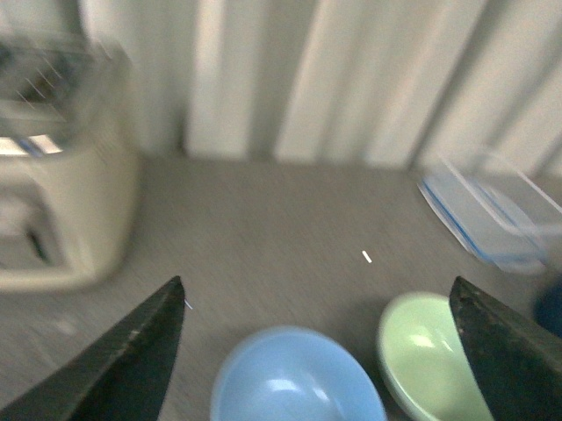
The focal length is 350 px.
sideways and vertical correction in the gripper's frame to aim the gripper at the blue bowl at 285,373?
left: 0.4 centimetres / down: 20.2 centimetres
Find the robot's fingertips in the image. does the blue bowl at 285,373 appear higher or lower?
lower
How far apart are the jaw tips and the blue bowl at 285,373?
23.4 centimetres
